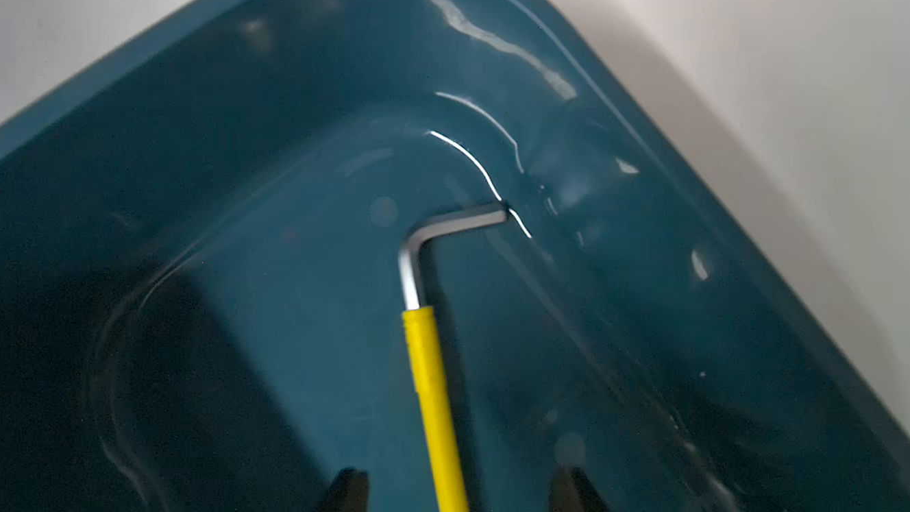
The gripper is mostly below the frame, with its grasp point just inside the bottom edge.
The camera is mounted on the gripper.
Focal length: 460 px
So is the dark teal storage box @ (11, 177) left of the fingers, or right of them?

left

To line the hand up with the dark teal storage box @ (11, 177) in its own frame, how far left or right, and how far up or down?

left: 0.086 metres, up: 0.057 metres

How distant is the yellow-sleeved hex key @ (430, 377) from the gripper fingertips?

0.042 metres

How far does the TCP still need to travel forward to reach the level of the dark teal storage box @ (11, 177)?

0.019 metres

